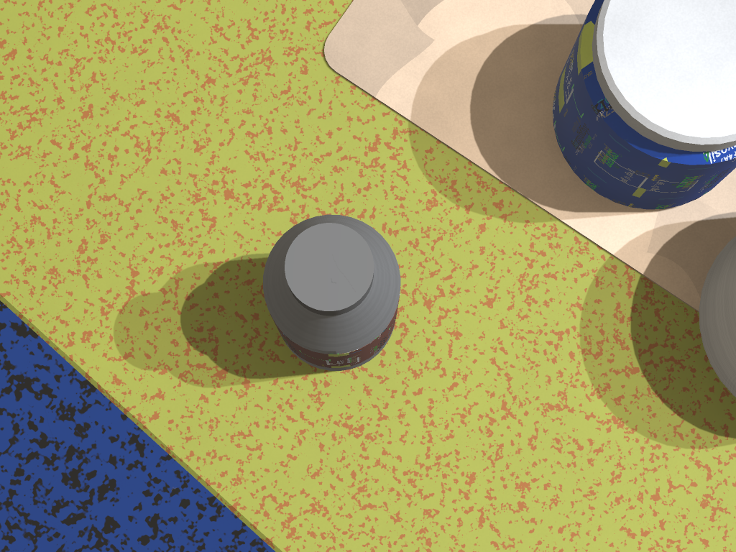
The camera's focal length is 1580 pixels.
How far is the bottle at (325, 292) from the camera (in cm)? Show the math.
True size ~ 4.8 cm
Edge pixels: (264, 292), (399, 292)
Apparent size = 399 - 264 = 135 px
Distance = focal length * true size / apparent size = 1580 * 4.8 / 135 = 56.2 cm
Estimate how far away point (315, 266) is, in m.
0.53
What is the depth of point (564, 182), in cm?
65.5
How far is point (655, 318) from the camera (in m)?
0.65
